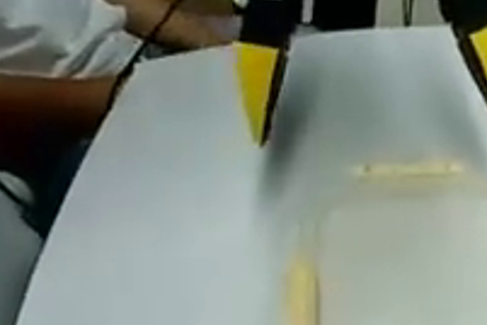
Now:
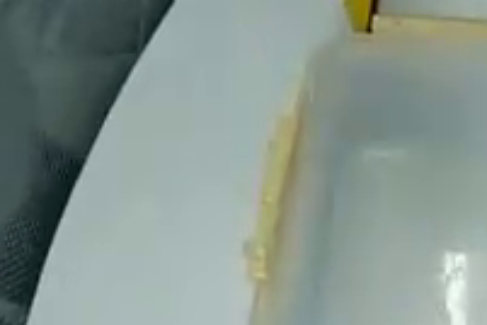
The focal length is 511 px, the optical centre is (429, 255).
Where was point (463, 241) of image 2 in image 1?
out of view
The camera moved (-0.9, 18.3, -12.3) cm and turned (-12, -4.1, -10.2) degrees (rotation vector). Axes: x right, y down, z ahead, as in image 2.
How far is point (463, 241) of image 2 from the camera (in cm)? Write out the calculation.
Same point in image 1: out of view, so can't triangulate
Depth by eye ≈ 20.5 cm
